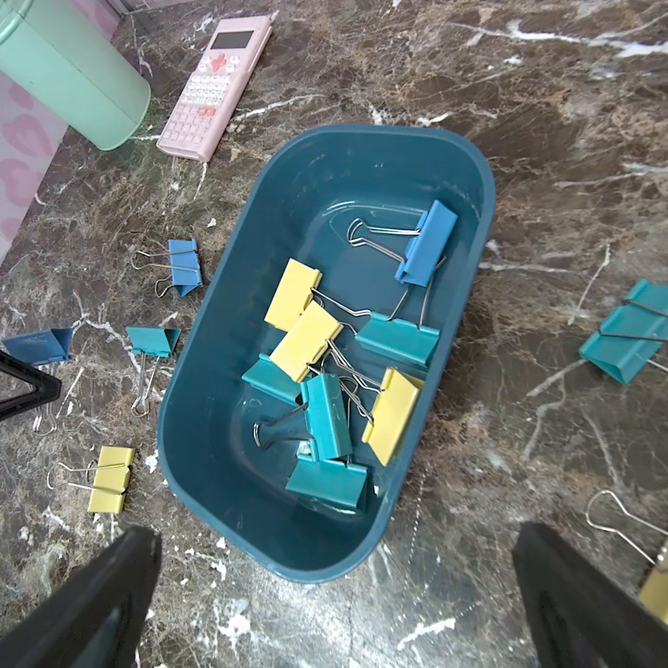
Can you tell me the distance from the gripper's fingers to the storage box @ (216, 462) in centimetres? 20 cm.
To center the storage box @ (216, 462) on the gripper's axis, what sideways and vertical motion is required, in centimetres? 8 cm left, 11 cm down.
